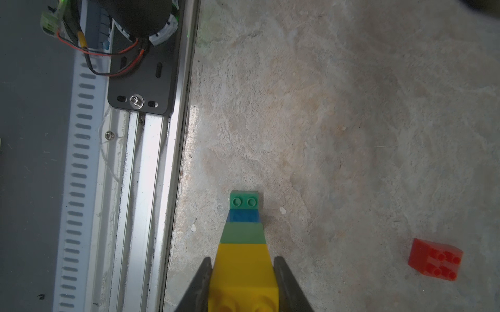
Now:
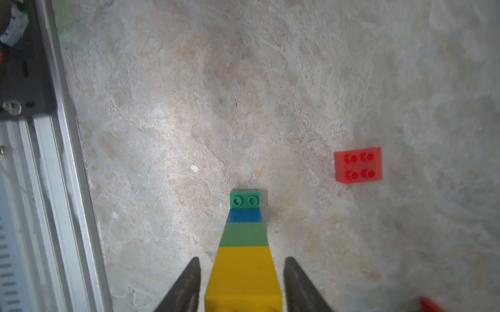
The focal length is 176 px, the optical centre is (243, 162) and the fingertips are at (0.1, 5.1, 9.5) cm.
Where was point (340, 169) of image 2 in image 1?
[416, 256]
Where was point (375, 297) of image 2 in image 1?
out of view
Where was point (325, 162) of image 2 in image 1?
[403, 245]
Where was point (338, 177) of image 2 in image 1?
[412, 262]
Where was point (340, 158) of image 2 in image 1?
[419, 246]
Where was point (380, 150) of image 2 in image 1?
[462, 253]
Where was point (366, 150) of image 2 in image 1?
[447, 248]
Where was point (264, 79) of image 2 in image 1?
[373, 153]
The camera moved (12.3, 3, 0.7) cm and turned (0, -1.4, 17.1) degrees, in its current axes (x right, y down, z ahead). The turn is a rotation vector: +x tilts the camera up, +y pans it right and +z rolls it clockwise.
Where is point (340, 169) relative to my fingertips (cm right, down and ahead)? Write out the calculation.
Match in image 1: (416, 256)
Lens distortion: small
Without the rotation = (416, 256) rotated by (0, 1.4, -17.1) degrees = (445, 201)
Disparity in x = 445 - 340 = 105 px
Pixels from centre = 445 - 243 = 202 px
Depth = (focal length * move right - pixels from centre * move ahead) / disparity = (176 * 12.3 - 202 * 0.7) / 105 = (2164.8 - 141.4) / 105 = 2023.4 / 105 = 19.3 cm
Right of the camera = (x - centre x) * depth / focal length = (340 - 243) * 19.3 / 176 = 10.6 cm
Down from the camera = (y - centre y) * depth / focal length = (169 - 162) * 19.3 / 176 = 0.8 cm
Offset = (right, down, depth) - fingertips = (10.6, 0.8, 19.3) - (0.1, 5.1, 9.5) = (10.5, -4.3, 9.8) cm
Between the fingers? no
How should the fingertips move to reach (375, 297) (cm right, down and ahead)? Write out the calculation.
Match in image 1: out of view, so can't triangulate
Estimated depth ≈ 20.7 cm
Right of the camera ≈ 15.6 cm
Down from the camera ≈ 14.8 cm
Offset = (right, down, depth) - fingertips = (15.6, 14.8, 20.7) - (0.1, 5.1, 9.5) = (15.5, 9.7, 11.2) cm
Between the fingers? no
